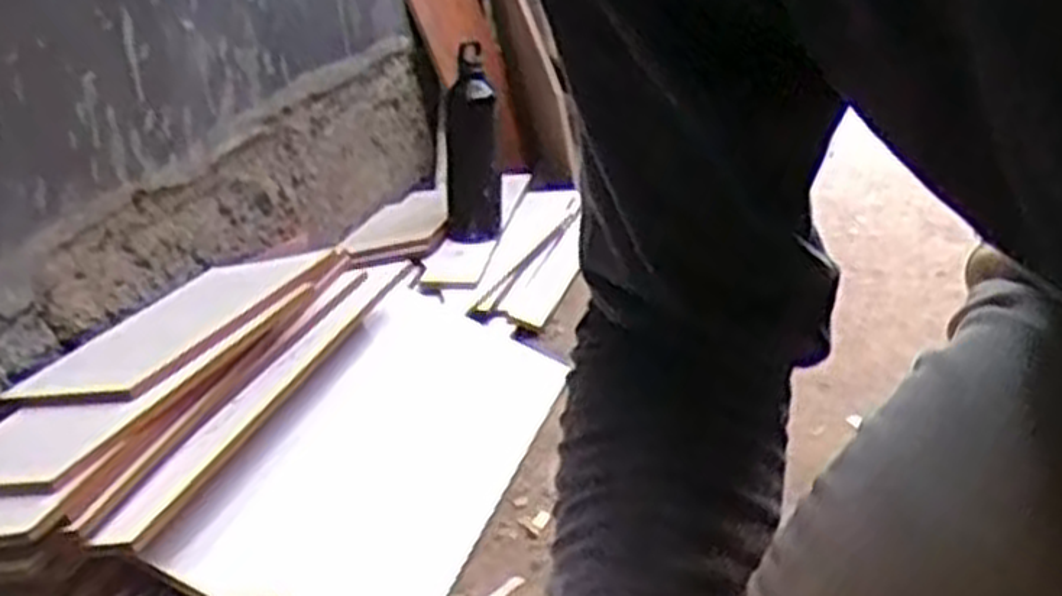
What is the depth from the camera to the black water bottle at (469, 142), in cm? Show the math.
Edge pixels: (470, 41), (475, 243)
Physical size across the line of sight ~ 25.9 cm
Size in pixels = sqrt((475 - 470)**2 + (243 - 41)**2) = 202 px
Focal length ~ 1120 px
Distance from the camera = focal length * physical size / size in pixels = 1120 * 25.9 / 202 = 143.6 cm
